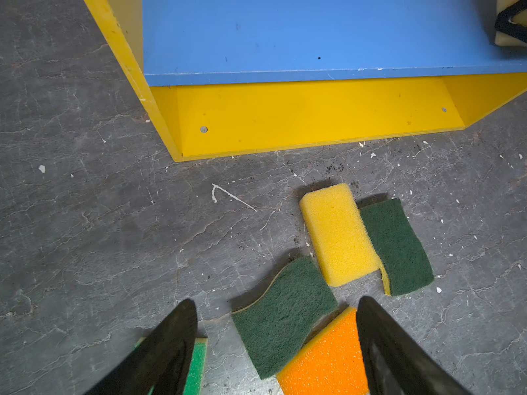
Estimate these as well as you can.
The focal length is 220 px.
Which way should the wrist camera pan, right or left, to bring the plain yellow rectangular foam sponge at (343, 246) to the middle of the image?
A: right
B: left
Answer: A
Suppose the gripper picks items starting from the bottom of the frame and working up. Which of the orange sponge at (325, 369) or the plain yellow rectangular foam sponge at (343, 246) does it pick second?
A: the orange sponge
B: the plain yellow rectangular foam sponge
Answer: B
Which sideways error, left or right from the camera's view, does the gripper have when the orange sponge at (325, 369) is the reference?
A: left
B: right
Answer: A
